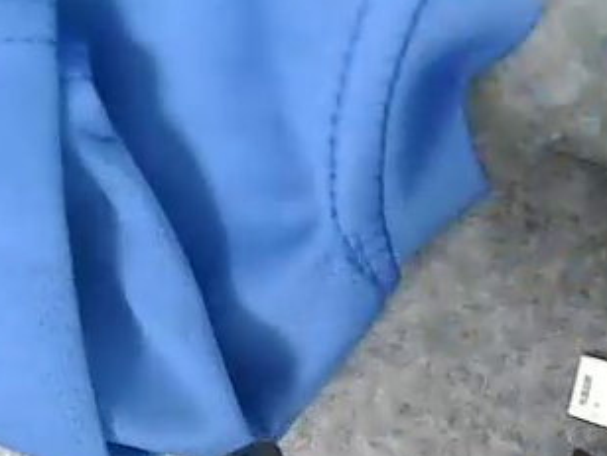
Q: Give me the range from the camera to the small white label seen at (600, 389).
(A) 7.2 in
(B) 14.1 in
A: (A) 7.2 in
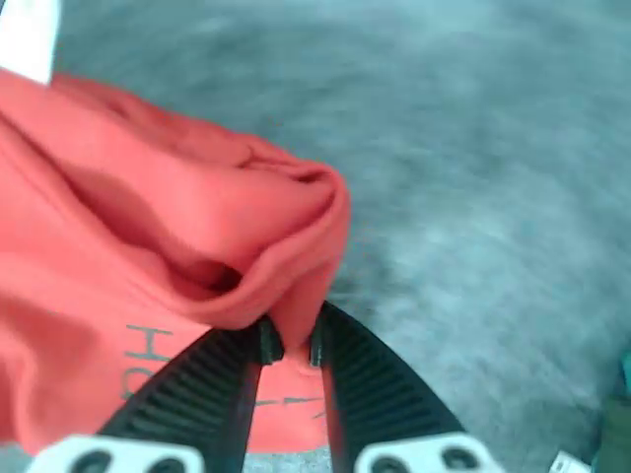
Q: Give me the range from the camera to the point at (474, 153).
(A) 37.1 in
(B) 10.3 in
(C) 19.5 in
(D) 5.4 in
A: (D) 5.4 in
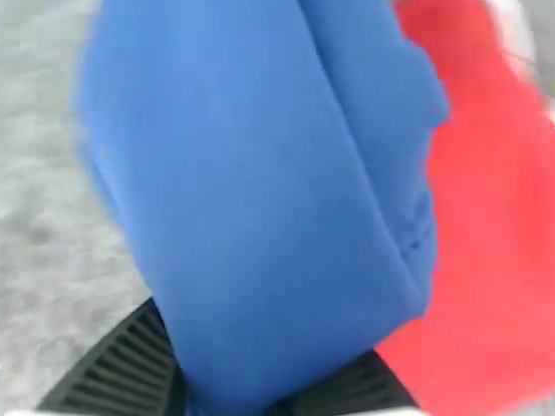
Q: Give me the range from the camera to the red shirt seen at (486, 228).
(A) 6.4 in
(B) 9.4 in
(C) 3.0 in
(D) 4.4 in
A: (B) 9.4 in
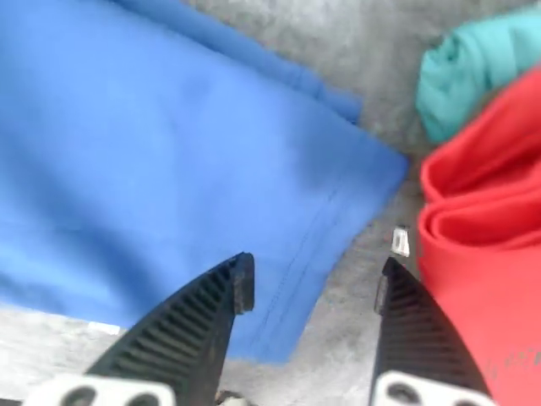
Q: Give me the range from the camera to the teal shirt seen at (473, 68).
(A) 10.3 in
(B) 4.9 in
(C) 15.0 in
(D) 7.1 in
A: (B) 4.9 in
